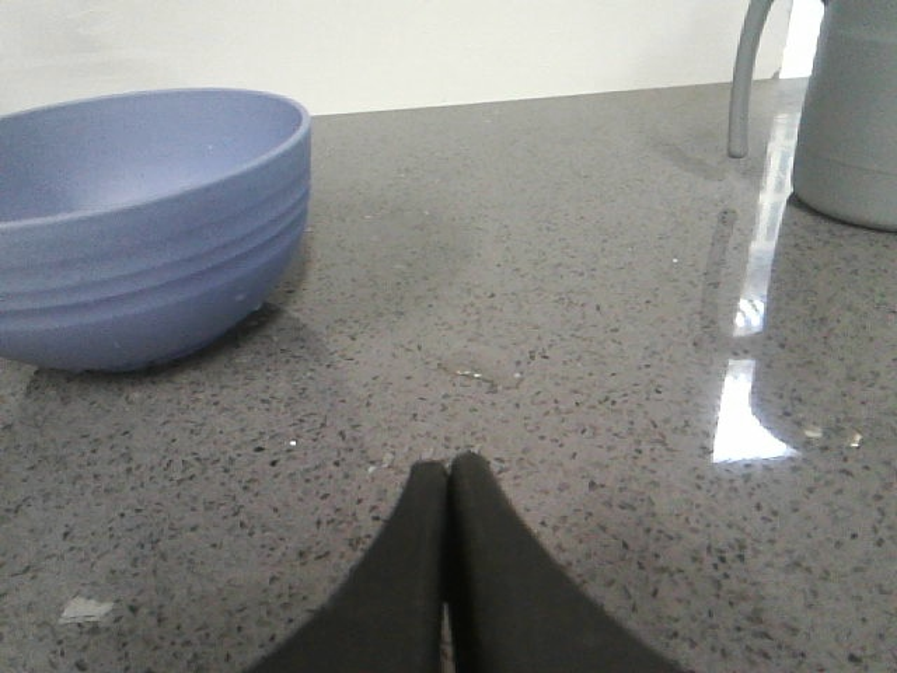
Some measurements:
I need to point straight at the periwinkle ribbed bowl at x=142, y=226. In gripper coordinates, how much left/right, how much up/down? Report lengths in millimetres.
84 mm left, 29 mm up

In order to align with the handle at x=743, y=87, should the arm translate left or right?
right

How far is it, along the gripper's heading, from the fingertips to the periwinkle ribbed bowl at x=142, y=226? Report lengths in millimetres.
87 mm

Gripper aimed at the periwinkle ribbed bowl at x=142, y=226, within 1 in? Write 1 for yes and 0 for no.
0

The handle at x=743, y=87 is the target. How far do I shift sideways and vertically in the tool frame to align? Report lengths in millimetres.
140 mm right, 60 mm up

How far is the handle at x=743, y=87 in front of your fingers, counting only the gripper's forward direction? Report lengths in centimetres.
24.5 cm

